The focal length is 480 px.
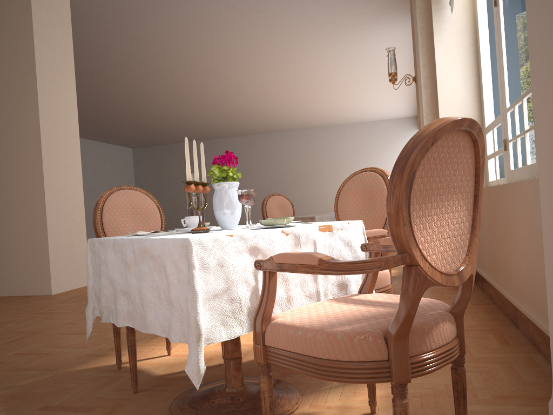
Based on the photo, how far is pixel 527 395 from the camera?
5.73ft

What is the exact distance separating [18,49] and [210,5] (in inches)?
124

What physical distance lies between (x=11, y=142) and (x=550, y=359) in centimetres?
546

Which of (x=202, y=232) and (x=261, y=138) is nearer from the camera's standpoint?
(x=202, y=232)

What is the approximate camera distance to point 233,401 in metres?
1.76

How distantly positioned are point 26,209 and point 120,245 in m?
4.25

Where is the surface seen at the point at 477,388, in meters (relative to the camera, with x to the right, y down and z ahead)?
(0.77, 0.67, 1.84)

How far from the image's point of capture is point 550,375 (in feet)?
6.30

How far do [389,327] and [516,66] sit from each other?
7.98 ft

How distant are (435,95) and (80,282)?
444 cm

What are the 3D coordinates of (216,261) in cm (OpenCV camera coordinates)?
(-17, 14, 137)

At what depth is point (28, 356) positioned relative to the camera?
277cm

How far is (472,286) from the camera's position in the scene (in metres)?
1.28

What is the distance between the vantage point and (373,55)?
34.4 feet

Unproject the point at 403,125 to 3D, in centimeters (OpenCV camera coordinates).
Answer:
(486, -338, 1837)

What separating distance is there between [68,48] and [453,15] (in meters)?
4.36

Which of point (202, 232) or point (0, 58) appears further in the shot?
point (0, 58)

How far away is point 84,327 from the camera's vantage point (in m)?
3.46

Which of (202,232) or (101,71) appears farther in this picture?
(101,71)

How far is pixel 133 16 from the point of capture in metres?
7.63

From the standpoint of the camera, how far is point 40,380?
91.3 inches

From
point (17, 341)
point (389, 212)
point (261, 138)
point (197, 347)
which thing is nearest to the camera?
point (389, 212)

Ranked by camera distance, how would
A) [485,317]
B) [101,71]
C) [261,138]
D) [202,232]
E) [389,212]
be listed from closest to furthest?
[389,212] < [202,232] < [485,317] < [101,71] < [261,138]
